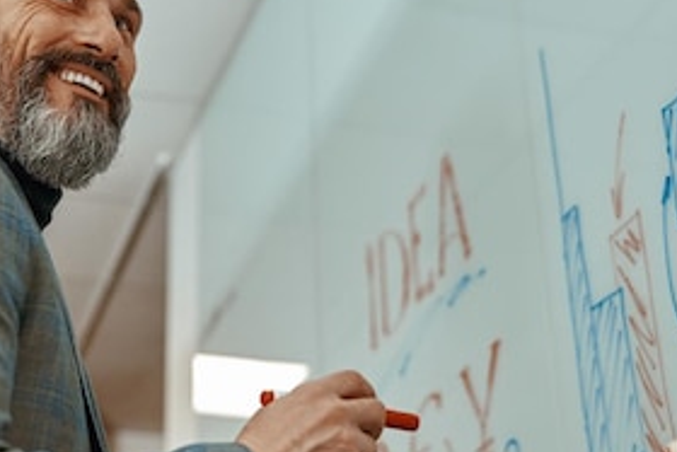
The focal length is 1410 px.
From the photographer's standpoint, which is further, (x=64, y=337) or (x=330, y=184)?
(x=330, y=184)

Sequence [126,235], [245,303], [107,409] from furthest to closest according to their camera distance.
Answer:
[107,409]
[126,235]
[245,303]

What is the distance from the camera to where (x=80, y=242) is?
4.11m

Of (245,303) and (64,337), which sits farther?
(245,303)

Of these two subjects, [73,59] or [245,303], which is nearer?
[73,59]

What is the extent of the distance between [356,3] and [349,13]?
0.04 m

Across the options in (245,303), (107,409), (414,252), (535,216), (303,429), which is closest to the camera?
(303,429)

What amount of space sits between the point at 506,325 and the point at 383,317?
42 cm

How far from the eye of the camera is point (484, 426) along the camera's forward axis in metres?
1.69

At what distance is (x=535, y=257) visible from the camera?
5.23ft

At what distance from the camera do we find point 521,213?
1641 millimetres

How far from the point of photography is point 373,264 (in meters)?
2.12

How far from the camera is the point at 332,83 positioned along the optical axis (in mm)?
2433

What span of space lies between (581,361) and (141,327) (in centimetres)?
334

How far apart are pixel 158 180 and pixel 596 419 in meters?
2.51

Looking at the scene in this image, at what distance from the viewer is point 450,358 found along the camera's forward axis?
1799mm

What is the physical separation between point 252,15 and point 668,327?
1945 millimetres

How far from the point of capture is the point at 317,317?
235cm

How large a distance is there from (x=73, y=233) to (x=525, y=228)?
2605mm

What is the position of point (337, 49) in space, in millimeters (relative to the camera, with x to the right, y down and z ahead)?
(-2, -306, 2440)

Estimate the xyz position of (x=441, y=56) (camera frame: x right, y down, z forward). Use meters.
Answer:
(0.14, -0.23, 1.94)

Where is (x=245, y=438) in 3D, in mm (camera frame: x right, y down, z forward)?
(-62, 141, 937)

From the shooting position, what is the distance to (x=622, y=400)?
1371mm
